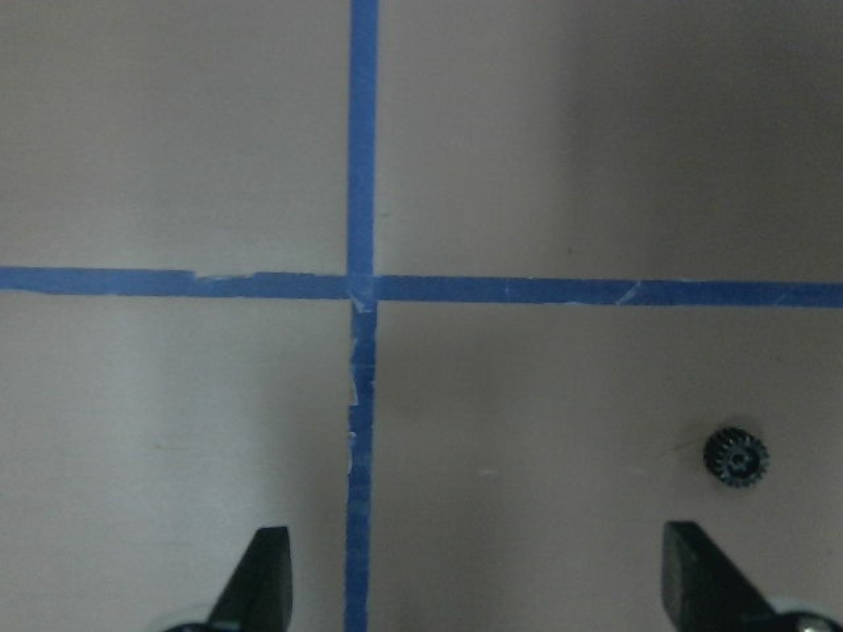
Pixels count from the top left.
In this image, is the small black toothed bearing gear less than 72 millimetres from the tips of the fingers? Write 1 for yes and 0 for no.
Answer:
0
